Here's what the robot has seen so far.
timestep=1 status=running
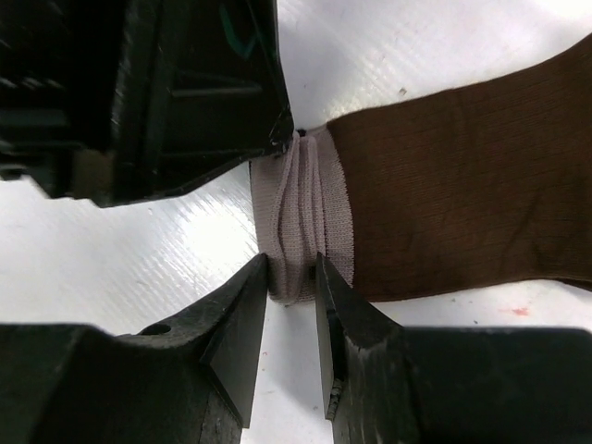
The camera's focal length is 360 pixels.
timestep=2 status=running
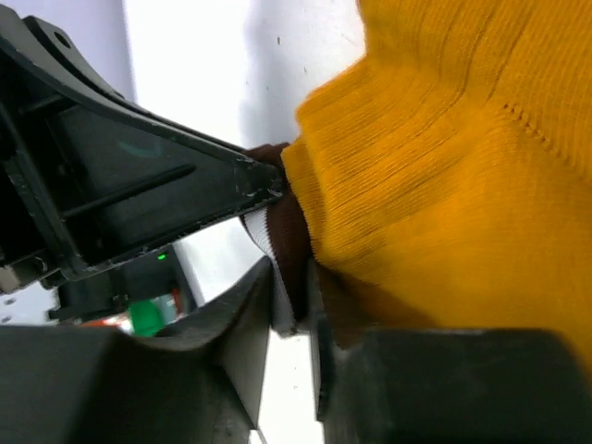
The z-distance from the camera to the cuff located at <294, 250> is 13.6 centimetres.
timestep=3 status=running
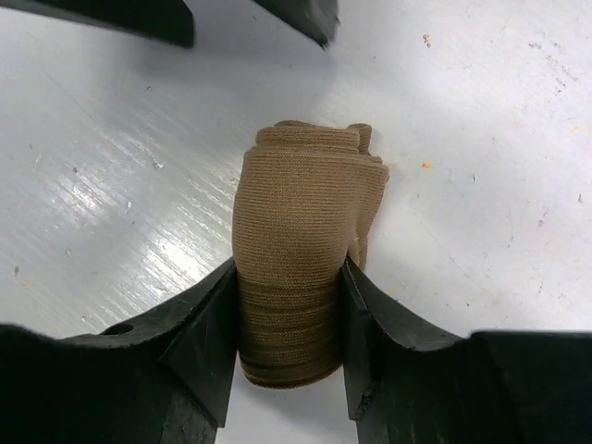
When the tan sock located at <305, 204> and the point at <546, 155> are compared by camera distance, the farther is the point at <546, 155>.
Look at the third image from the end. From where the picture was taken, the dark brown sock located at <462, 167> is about 14.5 centimetres away.
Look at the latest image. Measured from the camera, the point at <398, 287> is 16.0 centimetres away.
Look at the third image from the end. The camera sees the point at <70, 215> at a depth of 17.2 centimetres.
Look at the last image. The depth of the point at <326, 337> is 12.4 centimetres.
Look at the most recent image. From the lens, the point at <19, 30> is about 15.6 centimetres away.
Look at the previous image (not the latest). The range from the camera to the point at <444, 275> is 9.2 centimetres.
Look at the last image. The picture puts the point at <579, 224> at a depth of 16.1 centimetres.
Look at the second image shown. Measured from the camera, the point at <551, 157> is 6.6 centimetres away.
